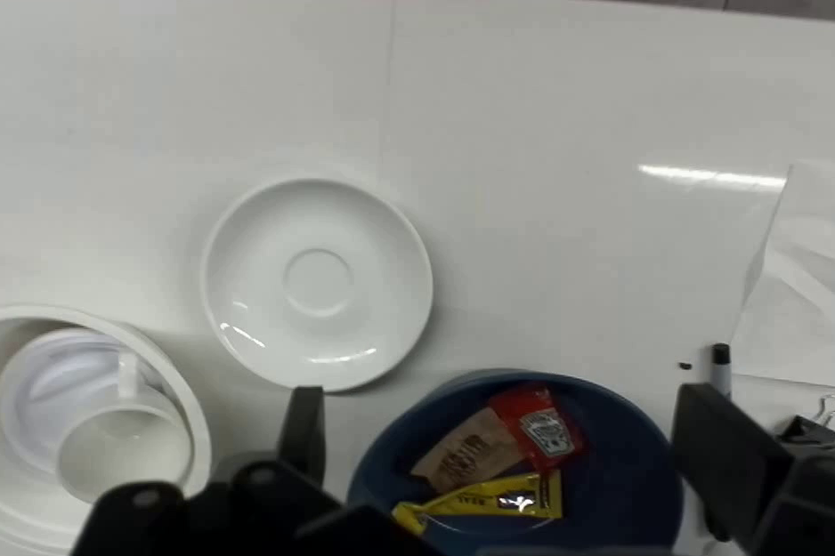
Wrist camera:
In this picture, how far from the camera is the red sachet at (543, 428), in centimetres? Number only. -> 36.9
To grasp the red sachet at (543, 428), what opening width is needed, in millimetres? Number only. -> 30
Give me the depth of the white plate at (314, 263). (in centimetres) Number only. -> 35.4
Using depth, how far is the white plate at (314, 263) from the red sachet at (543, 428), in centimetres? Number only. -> 15.8
